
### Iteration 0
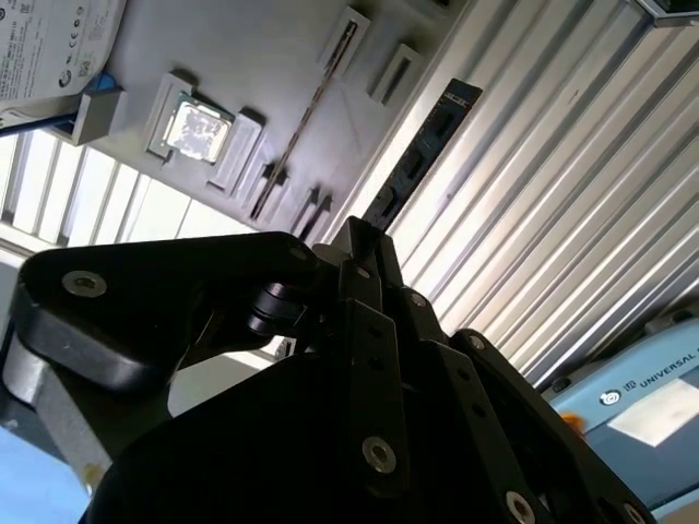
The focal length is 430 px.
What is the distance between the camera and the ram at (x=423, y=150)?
about 5.7 inches
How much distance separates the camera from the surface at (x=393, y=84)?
about 10.1 inches
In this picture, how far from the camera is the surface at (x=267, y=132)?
about 11.2 inches

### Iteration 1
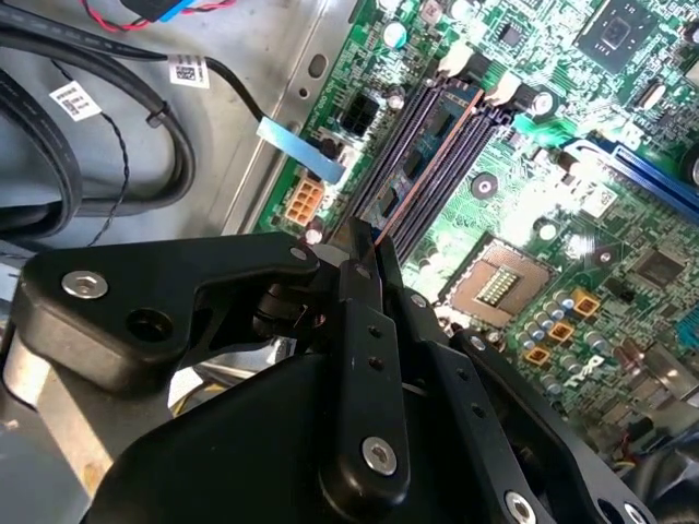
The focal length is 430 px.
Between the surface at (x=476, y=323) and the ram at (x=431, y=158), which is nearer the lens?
the ram at (x=431, y=158)
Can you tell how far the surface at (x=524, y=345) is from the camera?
about 8.8 inches
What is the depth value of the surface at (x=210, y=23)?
about 6.4 inches
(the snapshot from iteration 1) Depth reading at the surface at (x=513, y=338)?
about 9.0 inches
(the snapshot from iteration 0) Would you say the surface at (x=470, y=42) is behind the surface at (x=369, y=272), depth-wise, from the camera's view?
yes
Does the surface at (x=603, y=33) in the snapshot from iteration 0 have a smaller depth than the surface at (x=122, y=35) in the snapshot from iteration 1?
no
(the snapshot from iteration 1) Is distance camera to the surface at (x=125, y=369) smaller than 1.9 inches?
no
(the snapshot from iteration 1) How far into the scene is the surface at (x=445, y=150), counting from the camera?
about 6.7 inches
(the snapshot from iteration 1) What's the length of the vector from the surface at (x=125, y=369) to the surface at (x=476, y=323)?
about 7.4 inches
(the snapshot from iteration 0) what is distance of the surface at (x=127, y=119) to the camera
about 11.0 inches
